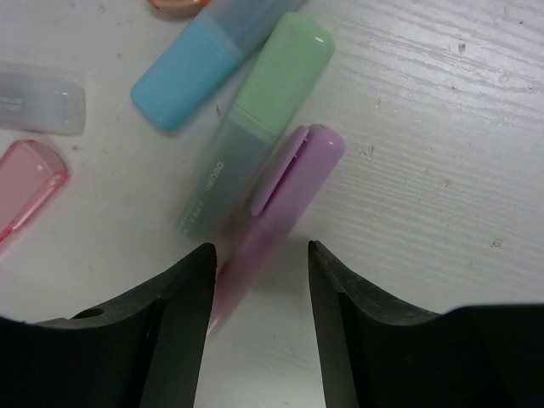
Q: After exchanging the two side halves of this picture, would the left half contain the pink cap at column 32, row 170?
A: no
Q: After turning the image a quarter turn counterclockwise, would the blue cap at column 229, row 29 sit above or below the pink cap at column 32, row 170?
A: above
